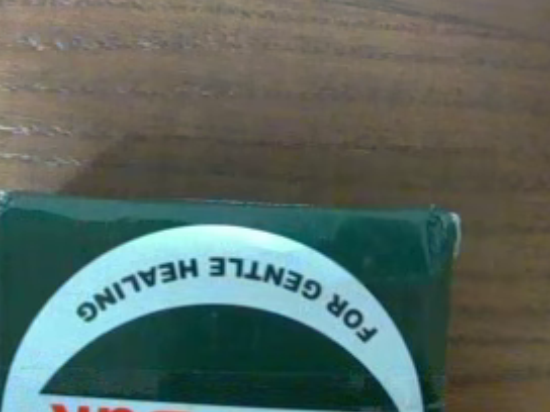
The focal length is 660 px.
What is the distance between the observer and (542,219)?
116mm

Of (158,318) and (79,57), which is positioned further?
(79,57)

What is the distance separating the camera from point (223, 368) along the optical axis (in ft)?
0.274

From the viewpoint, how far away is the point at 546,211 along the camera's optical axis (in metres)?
0.116

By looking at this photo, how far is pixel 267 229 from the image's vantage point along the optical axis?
0.086 meters

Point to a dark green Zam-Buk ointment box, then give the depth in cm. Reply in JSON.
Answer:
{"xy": [217, 372], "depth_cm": 8.4}

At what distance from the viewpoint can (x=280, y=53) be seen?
0.116m

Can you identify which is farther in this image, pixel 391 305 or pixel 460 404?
pixel 460 404

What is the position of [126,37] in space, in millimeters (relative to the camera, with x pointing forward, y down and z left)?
(115, -29, 26)

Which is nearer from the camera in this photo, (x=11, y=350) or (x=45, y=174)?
(x=11, y=350)

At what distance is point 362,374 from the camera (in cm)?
8.5

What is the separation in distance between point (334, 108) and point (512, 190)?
3.4 centimetres

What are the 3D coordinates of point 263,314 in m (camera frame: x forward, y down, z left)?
(0.085, 0.014, 0.001)

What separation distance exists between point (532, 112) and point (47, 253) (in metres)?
0.084

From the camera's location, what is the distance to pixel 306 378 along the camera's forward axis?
0.276 feet

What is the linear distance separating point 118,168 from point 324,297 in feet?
0.154

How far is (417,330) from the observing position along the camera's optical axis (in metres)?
0.086

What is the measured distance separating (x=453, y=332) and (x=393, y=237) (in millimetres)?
35
